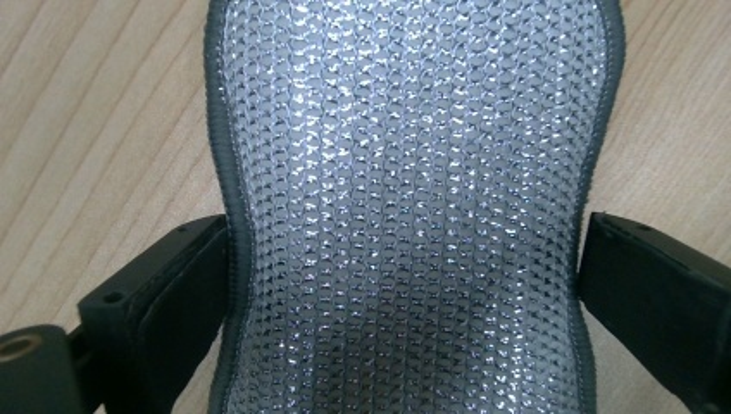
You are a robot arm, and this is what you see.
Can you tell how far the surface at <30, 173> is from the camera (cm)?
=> ~10.0 centimetres
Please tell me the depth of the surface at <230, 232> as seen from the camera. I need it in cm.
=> ~8.2 centimetres
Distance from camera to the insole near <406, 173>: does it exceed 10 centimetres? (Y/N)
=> N
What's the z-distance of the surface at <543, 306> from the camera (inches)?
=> ~3.3 inches
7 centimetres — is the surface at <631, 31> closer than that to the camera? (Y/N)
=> N
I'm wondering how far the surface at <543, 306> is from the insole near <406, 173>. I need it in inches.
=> ~1.7 inches
